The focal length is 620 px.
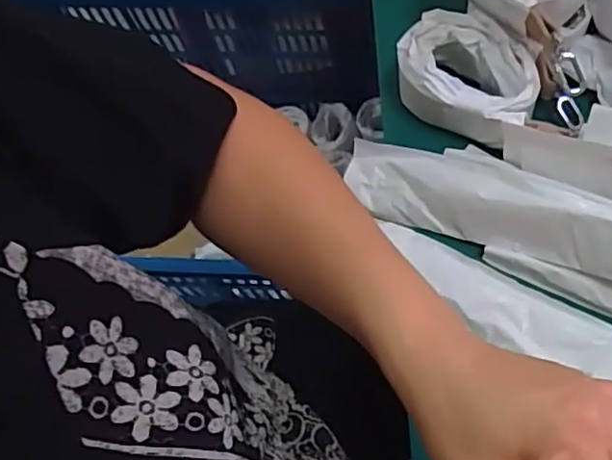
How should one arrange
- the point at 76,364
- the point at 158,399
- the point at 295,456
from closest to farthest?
the point at 76,364
the point at 158,399
the point at 295,456

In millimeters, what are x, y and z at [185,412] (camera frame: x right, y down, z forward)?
(-47, 75, 263)

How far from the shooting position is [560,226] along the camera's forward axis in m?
0.382

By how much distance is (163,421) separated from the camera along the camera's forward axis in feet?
0.840

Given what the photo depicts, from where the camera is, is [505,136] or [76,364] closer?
[76,364]

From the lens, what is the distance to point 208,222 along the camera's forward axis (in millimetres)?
352

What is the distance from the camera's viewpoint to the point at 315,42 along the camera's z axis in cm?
114.8

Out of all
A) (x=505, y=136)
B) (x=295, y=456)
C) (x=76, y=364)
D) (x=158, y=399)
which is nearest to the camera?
(x=76, y=364)

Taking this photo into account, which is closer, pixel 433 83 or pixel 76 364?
pixel 76 364

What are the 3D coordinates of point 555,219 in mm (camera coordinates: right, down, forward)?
(163, -7, 382)

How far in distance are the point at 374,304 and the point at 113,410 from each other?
11.2cm

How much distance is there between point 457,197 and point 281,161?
0.144 metres

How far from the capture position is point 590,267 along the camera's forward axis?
1.248ft

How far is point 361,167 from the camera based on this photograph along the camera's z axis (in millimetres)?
469

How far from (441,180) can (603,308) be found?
142mm

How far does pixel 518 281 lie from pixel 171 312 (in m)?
0.241

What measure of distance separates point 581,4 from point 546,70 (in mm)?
53

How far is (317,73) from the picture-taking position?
4.147 feet

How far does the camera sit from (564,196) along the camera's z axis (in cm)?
38.4

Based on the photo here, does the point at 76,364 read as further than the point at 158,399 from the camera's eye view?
No

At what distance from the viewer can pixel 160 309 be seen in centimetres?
26.8

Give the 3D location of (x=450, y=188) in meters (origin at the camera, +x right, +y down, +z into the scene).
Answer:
(0.102, -0.029, 0.424)

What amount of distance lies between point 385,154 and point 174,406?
259 millimetres
